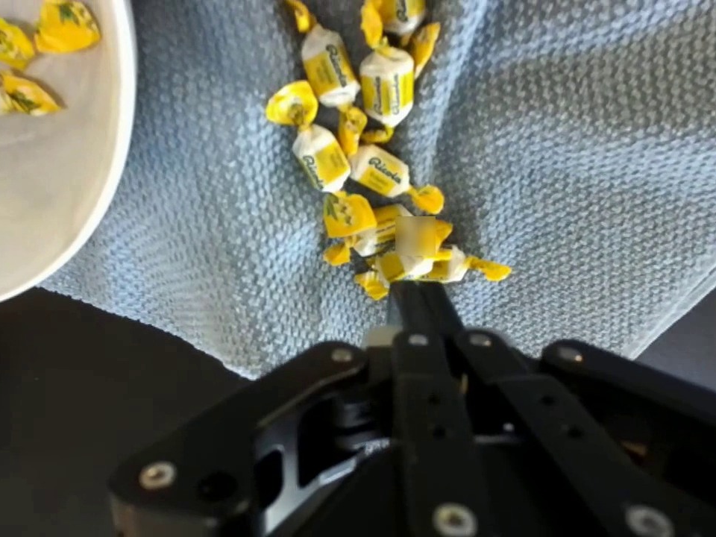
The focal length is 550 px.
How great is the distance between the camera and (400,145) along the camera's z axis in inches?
8.26

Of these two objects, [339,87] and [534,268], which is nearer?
[339,87]

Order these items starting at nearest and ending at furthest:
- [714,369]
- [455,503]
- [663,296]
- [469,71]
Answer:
1. [455,503]
2. [469,71]
3. [663,296]
4. [714,369]

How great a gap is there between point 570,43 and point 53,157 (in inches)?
7.39

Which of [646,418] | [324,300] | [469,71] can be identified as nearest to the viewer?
[646,418]

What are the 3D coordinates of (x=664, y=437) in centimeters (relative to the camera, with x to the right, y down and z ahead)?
(5.8, 3.2, 10.8)

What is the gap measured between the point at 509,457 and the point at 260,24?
158mm

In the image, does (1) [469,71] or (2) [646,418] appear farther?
(1) [469,71]

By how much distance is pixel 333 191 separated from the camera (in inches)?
8.13

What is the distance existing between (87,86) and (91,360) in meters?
0.146

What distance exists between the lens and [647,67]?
0.208 m

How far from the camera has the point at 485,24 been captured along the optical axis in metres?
0.196

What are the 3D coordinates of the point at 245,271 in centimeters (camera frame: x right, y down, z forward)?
(-4.2, 0.1, 19.8)

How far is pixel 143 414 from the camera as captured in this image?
0.290 metres

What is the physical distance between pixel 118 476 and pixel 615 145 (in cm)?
20.6

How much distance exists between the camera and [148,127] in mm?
188

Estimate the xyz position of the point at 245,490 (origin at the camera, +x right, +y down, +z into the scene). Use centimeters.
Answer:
(-1.8, 3.5, 8.6)

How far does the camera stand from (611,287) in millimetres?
258

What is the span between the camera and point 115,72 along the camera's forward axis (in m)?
0.128

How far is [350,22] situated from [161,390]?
202 mm

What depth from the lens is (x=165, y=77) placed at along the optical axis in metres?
0.182

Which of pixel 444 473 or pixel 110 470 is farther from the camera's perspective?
pixel 110 470

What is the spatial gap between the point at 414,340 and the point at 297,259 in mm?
98
